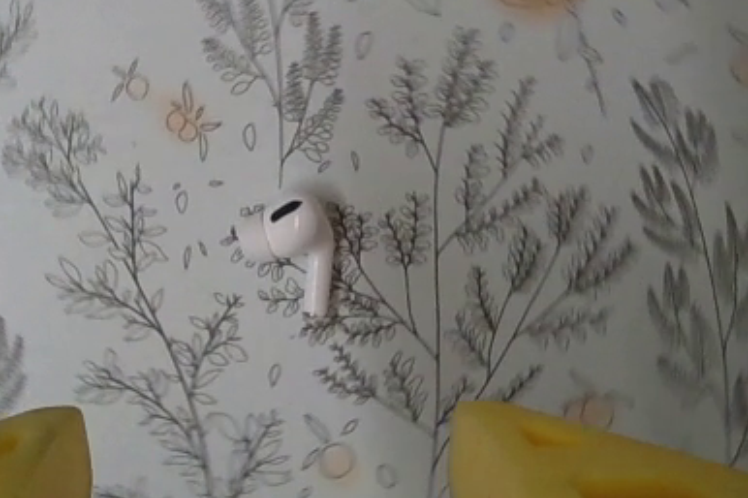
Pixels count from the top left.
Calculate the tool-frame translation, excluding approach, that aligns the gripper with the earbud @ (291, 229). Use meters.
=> Shift 0.007 m right and 0.020 m down.
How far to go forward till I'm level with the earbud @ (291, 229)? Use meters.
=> Still 0.085 m.
